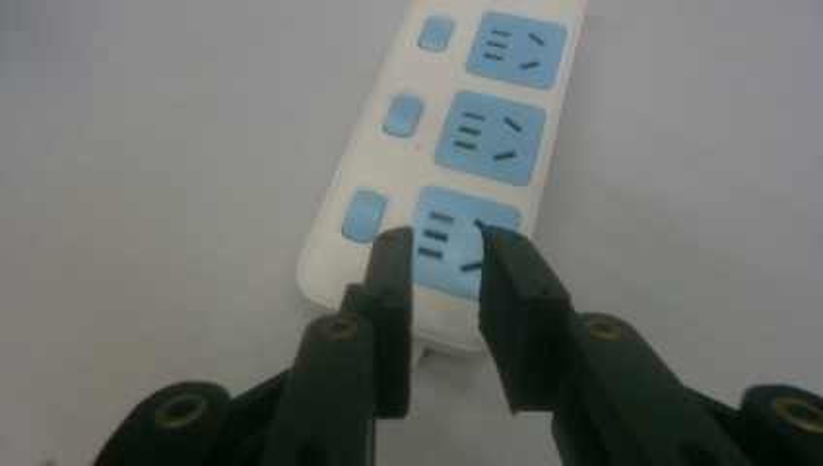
- length estimate for the small blue switch at x=367, y=208 (centimetres): 1.8
- est. distance the power strip at x=443, y=169 to the small blue switch at x=367, y=208 (centimetres): 3.0
- the small blue switch at x=367, y=208 width estimate (centimetres): 1.1
- depth of the power strip (centimetres): 14.7
- the small blue switch at x=367, y=208 z-depth (centimetres): 14.3
